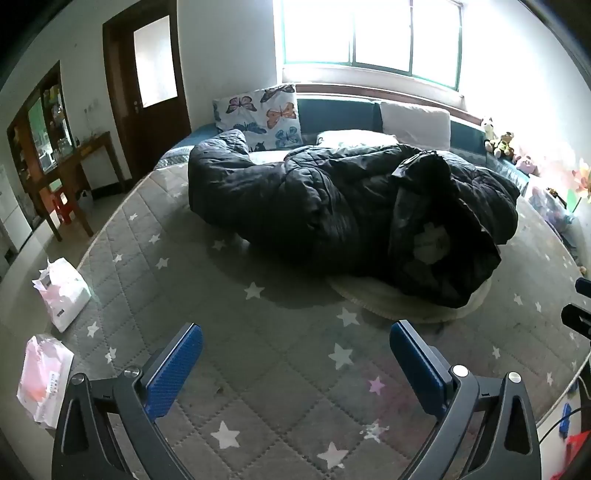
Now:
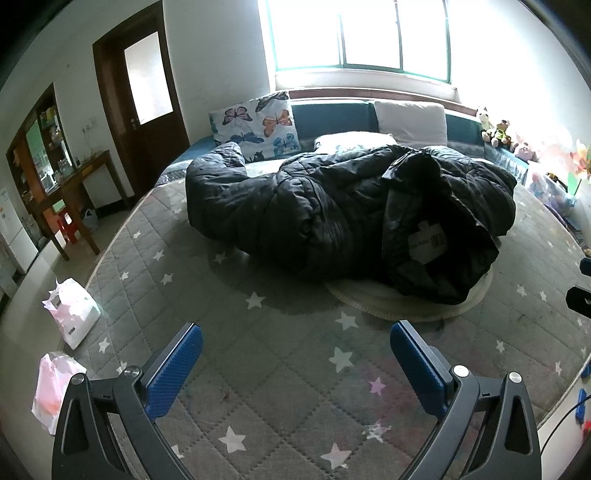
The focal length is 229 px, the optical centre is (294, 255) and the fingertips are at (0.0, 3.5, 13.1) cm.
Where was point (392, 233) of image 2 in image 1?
[400, 231]
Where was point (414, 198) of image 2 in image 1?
[423, 199]
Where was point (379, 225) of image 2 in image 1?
[387, 222]
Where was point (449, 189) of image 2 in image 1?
[457, 193]
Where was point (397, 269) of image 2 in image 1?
[403, 267]
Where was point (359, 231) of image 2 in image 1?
[365, 227]
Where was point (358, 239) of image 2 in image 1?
[364, 235]
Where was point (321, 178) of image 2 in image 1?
[330, 171]
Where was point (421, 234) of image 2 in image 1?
[425, 235]
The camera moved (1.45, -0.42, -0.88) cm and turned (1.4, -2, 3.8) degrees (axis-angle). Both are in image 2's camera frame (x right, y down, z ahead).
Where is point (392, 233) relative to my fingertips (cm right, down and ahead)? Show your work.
Same point in image 1: (400, 231)
Lens distortion: too large to triangulate
Estimated depth ≈ 23.7 cm
Right of the camera ≈ 10.8 cm
Down from the camera ≈ -2.5 cm
From the fingertips = (right, down, depth) - fingertips = (10.8, -2.5, 23.7) - (0.0, 3.5, 13.1) = (10.8, -6.0, 10.6) cm
If I closed now, would that point be between the fingertips? no
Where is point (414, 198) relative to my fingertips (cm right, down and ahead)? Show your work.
Same point in image 1: (423, 199)
Lens distortion: too large to triangulate
Estimated depth ≈ 24.1 cm
Right of the camera ≈ 14.3 cm
Down from the camera ≈ -6.8 cm
From the fingertips = (right, down, depth) - fingertips = (14.3, -6.8, 24.1) - (0.0, 3.5, 13.1) = (14.3, -10.3, 11.0) cm
If I closed now, would that point be between the fingertips? no
